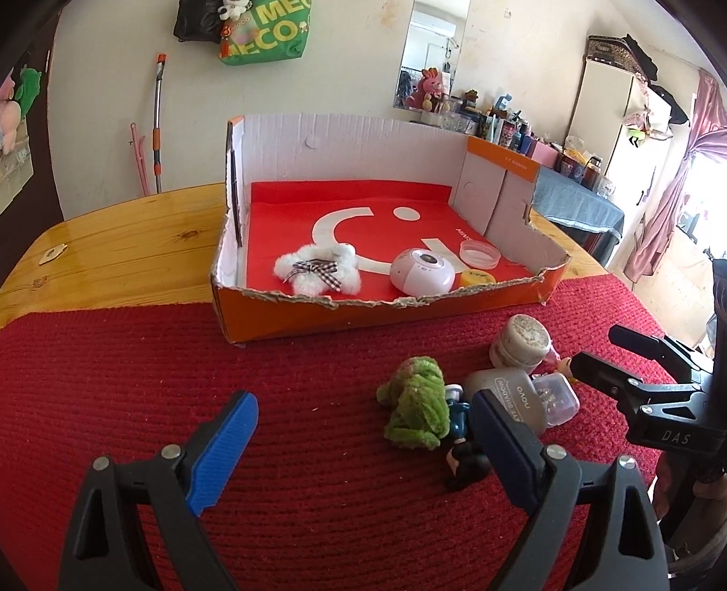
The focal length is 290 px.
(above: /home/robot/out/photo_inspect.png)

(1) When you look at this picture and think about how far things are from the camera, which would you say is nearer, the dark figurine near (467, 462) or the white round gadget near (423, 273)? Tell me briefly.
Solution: Going with the dark figurine.
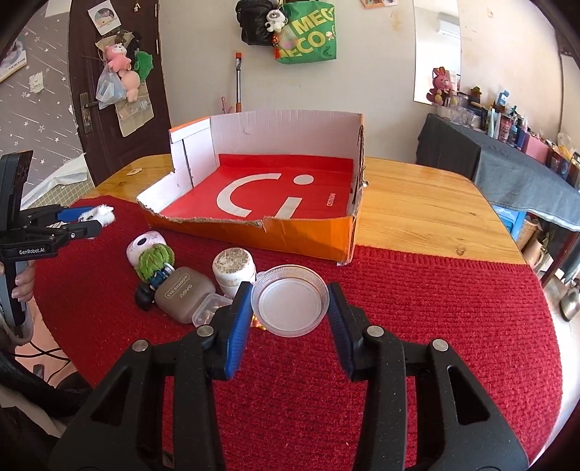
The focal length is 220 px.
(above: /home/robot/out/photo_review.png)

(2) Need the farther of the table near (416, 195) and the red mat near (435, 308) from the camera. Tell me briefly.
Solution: The table, I'd say.
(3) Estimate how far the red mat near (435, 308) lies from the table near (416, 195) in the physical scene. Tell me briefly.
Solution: ~21.8 cm
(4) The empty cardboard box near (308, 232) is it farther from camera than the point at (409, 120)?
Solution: no
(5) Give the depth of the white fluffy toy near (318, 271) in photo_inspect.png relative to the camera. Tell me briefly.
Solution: 18.5 cm from the camera.
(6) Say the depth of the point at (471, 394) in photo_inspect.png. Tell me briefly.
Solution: I'd estimate 13.5 cm.
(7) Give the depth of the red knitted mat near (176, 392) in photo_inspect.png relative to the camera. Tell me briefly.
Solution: Roughly 12.6 cm.
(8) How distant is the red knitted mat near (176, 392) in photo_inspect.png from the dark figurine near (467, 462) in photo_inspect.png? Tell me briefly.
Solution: 15.2 cm
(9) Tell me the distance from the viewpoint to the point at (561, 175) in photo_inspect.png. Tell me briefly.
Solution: Roughly 116.5 cm from the viewpoint.
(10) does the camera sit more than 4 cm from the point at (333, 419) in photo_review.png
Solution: yes
